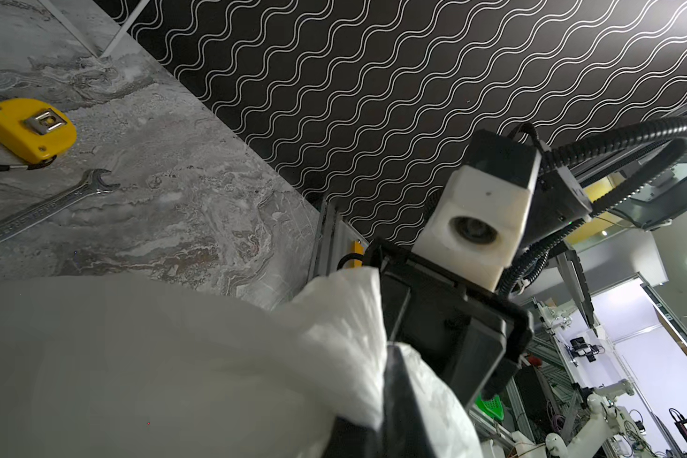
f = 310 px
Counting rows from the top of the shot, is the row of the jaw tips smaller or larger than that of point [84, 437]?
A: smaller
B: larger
A
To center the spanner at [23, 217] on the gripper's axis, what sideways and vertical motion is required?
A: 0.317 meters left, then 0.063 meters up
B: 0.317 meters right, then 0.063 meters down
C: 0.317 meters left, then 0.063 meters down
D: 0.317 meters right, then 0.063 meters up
C
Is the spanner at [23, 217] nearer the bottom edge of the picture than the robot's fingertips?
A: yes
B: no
B
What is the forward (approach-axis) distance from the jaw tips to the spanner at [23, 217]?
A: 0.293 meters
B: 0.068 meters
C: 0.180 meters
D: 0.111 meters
C
